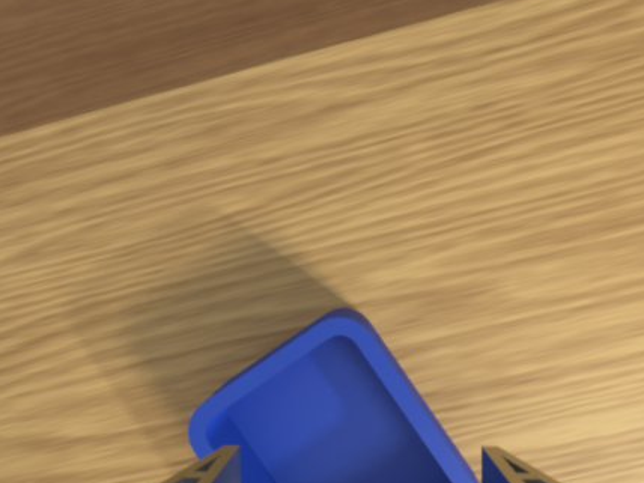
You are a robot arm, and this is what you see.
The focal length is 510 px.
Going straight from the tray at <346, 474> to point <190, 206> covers 0.16 m.
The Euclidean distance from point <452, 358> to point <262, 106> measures 0.16 m.
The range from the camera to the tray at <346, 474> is 0.26 m.
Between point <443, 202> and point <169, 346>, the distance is 0.16 m.
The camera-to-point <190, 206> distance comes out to 0.27 m.
